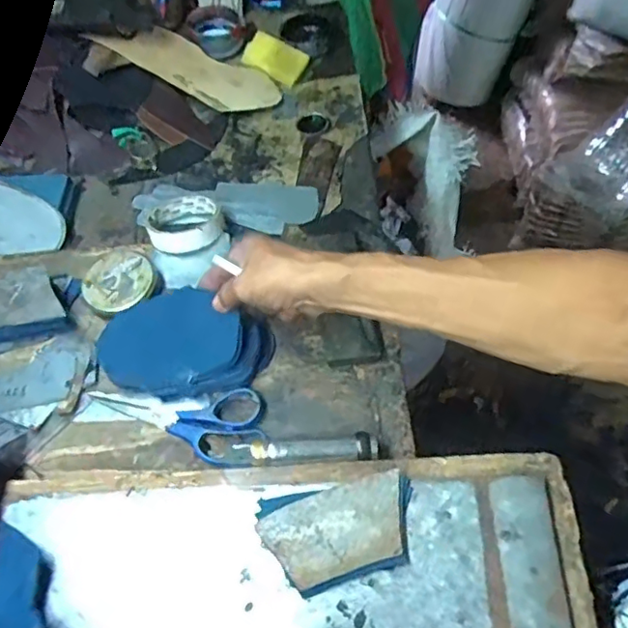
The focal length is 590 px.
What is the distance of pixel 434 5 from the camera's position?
73.30 inches

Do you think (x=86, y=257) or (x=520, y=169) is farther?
(x=520, y=169)

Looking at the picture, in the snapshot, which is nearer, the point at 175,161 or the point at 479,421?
the point at 175,161

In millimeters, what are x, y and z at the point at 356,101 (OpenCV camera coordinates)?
(57, -282, 781)

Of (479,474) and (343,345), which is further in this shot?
(343,345)

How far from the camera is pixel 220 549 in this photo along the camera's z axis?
0.46 metres

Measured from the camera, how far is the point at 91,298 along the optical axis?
1.946 feet

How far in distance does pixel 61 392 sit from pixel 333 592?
1.034 ft

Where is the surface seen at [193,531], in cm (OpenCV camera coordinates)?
(-9.6, 17.4, 47.0)

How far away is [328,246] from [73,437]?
0.31 metres

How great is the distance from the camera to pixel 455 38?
1834 millimetres

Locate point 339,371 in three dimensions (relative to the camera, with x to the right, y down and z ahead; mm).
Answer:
(24, 55, 560)

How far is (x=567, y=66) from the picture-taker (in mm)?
1618

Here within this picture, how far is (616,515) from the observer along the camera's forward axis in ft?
4.35

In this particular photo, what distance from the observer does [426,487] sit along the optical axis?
18.23 inches

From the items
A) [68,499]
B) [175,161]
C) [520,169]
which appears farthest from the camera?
[520,169]

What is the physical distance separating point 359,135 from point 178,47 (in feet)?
0.94

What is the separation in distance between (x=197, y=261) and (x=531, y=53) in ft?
5.18

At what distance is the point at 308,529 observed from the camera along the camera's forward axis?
450 mm

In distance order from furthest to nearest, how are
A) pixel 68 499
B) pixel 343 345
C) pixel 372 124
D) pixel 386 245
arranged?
pixel 372 124, pixel 386 245, pixel 343 345, pixel 68 499

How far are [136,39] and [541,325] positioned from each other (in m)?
0.65

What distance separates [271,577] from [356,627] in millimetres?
71

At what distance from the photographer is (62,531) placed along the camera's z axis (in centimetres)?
47.7
